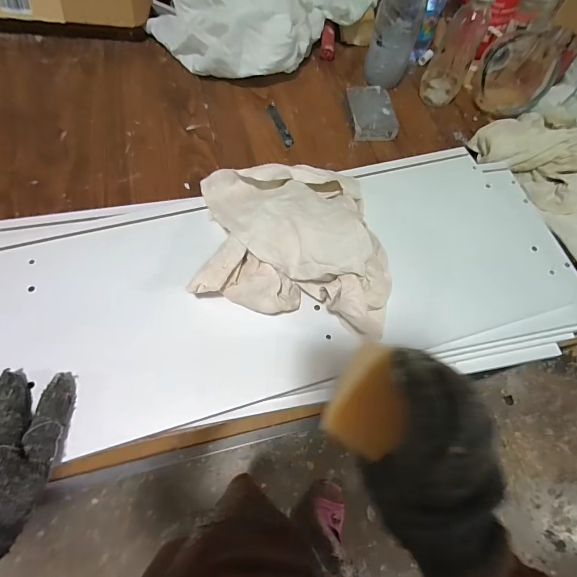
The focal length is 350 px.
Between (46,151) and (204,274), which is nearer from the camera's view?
(204,274)

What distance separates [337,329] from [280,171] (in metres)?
0.180

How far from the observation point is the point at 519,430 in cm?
120.2

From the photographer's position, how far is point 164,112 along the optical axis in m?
0.553

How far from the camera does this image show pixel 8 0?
583 millimetres

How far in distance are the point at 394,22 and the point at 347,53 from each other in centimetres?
15.6

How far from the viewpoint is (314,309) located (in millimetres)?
347

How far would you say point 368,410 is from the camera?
0.240m

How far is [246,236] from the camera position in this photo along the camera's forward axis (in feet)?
1.061

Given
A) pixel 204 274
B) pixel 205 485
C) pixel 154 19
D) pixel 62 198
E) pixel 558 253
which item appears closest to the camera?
pixel 204 274

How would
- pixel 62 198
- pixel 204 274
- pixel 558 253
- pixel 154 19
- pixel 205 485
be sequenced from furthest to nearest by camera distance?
pixel 205 485 > pixel 154 19 > pixel 62 198 > pixel 558 253 > pixel 204 274

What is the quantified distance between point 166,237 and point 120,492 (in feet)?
3.225

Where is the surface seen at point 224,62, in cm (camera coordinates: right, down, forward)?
(-10.1, -35.3, 54.6)

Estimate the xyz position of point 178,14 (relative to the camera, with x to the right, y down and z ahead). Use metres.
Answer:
(-0.195, -0.487, 0.620)

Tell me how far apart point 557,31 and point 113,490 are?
1.482 m

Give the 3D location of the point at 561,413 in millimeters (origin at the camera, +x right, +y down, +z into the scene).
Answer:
(957, 438, 1221)

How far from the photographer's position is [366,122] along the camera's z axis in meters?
0.529

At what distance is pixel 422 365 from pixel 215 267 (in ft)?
0.642

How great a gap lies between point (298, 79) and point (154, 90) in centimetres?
24.2

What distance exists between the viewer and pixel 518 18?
62.8 centimetres

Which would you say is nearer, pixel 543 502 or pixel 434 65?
pixel 434 65

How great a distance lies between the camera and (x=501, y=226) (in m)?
0.419

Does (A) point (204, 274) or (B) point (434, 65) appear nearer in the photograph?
(A) point (204, 274)
